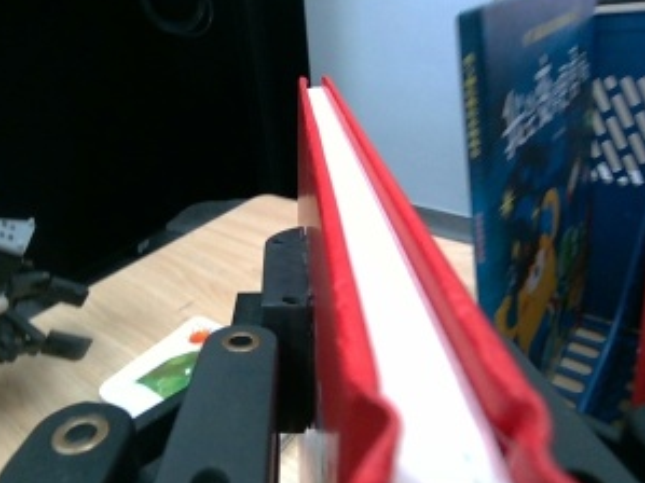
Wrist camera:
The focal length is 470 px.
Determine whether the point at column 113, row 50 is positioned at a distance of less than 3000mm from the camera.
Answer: yes
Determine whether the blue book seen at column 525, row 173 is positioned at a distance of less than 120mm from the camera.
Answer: no
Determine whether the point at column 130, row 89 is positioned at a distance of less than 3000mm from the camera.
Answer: yes
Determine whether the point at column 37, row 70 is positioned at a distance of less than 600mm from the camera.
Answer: no
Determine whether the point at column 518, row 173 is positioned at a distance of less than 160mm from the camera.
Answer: no
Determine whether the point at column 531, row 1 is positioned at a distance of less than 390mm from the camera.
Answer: yes
